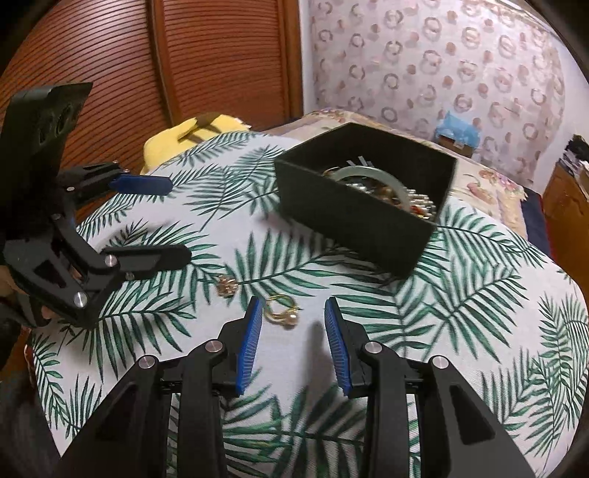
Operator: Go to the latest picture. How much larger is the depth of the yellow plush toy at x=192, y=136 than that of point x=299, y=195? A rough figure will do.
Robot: Roughly 408 mm
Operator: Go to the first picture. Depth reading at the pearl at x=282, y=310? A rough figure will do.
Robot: Roughly 144 mm
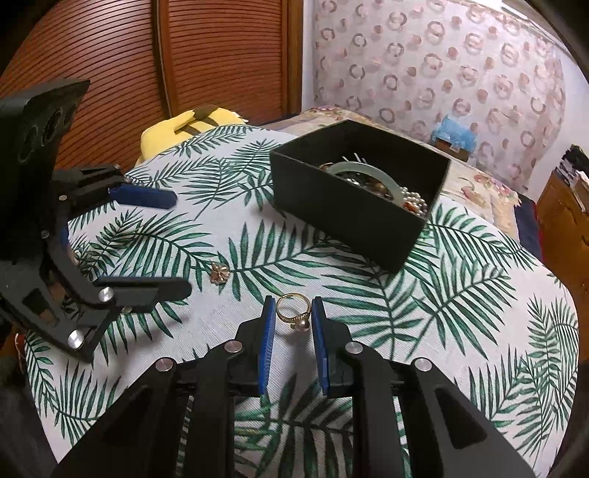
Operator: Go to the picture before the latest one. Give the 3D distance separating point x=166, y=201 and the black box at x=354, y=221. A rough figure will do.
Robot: Roughly 219 mm
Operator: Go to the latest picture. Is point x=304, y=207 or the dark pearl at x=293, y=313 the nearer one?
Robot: The dark pearl at x=293, y=313
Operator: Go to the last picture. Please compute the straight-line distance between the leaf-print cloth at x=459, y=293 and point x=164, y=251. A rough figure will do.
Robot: Roughly 249 mm
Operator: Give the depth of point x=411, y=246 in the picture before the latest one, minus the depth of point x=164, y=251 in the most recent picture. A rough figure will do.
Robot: -47 mm
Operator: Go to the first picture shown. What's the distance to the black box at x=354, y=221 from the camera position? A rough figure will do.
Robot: Roughly 150 mm
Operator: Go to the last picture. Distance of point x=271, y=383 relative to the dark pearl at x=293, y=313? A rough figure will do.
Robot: Roughly 47 mm
